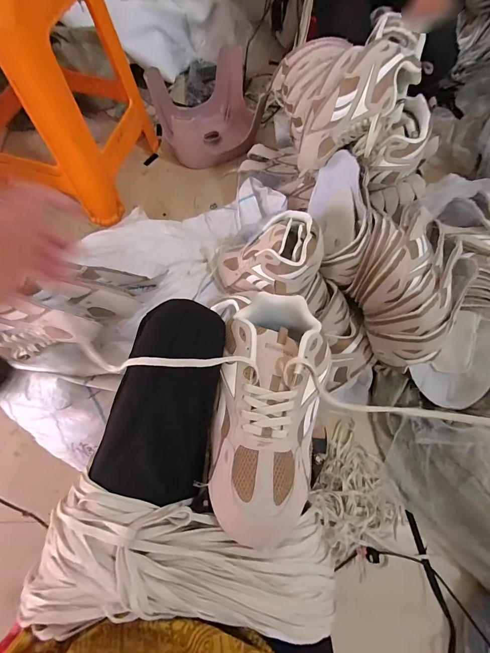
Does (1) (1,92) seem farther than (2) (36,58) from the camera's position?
Yes

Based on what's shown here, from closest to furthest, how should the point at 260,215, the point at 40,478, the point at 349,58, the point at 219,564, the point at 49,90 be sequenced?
the point at 219,564 → the point at 349,58 → the point at 49,90 → the point at 40,478 → the point at 260,215

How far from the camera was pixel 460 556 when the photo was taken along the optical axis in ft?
2.05

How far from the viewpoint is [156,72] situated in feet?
2.92

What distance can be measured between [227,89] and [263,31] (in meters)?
0.26

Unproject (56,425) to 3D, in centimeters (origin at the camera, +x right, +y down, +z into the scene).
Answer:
(-35.8, 18.8, 60.2)

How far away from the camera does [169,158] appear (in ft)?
3.35

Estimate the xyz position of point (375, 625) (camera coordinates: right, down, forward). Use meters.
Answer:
(0.243, 0.558, 0.591)

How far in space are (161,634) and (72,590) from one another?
0.09 meters

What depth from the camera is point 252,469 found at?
312 millimetres

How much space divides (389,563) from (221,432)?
0.55 metres

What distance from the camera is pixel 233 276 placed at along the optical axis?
724 mm

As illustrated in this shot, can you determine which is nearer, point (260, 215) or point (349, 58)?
point (349, 58)

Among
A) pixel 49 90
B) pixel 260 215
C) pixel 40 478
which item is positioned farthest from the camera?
pixel 260 215

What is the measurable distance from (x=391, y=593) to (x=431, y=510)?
0.565 feet

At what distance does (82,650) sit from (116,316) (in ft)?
1.50

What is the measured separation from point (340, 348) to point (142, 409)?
466mm

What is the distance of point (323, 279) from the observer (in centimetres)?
69.3

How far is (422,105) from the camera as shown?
24.00 inches

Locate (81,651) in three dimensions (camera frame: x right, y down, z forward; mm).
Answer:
(-137, 272, 265)

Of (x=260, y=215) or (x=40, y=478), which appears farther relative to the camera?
(x=260, y=215)

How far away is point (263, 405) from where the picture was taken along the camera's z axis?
34.0 cm

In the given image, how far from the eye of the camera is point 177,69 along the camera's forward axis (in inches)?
43.83
